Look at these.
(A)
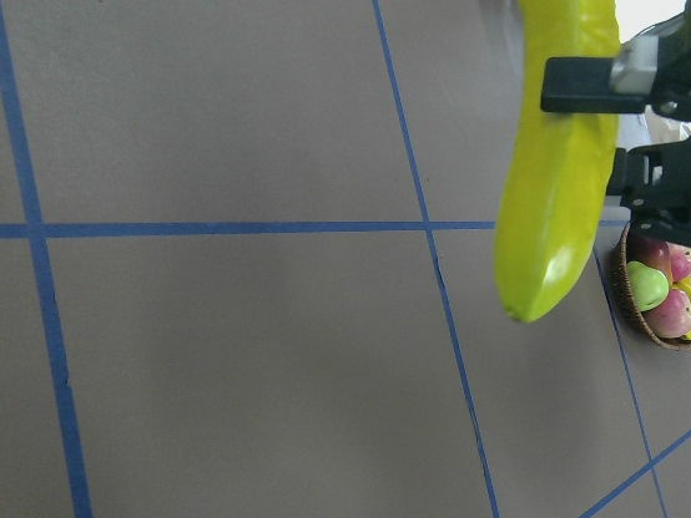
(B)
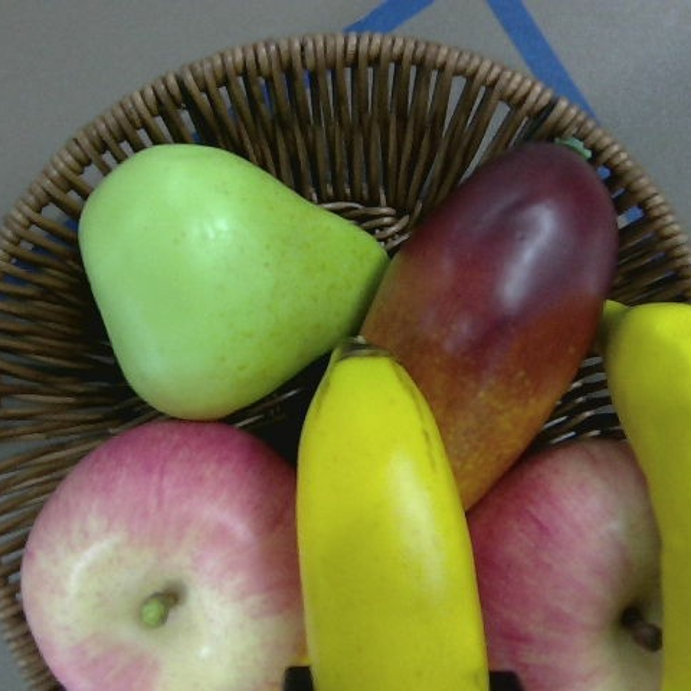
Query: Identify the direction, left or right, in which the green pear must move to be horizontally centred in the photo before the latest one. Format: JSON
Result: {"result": "left"}
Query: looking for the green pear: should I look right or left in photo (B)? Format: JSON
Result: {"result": "left"}
